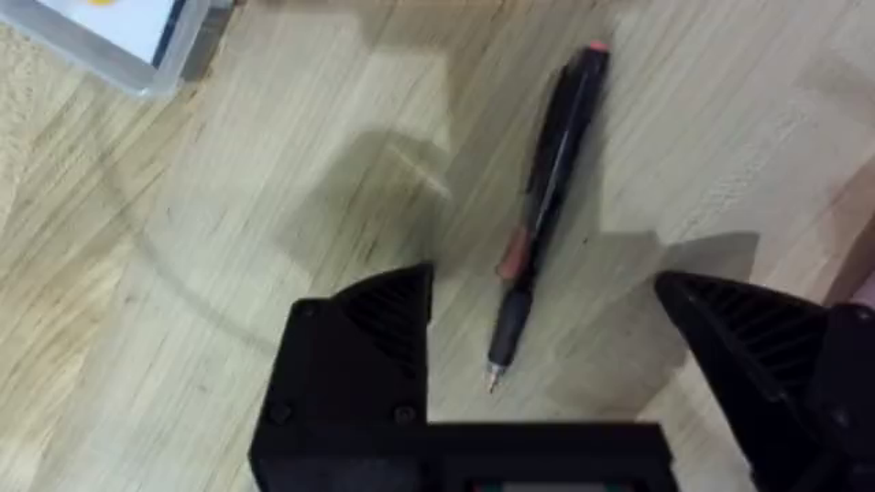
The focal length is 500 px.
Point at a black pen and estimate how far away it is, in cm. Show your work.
Position in the image: (546, 220)
Edges: (487, 364), (594, 41)
Size in pixels = sqrt((594 - 487)**2 + (364 - 41)**2) = 340 px
Real size ~ 13.1 cm
Depth = focal length * real size / size in pixels = 500 * 13.1 / 340 = 19.3 cm
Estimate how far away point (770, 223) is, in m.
0.202
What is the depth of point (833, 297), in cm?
21.4
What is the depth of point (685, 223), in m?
0.201
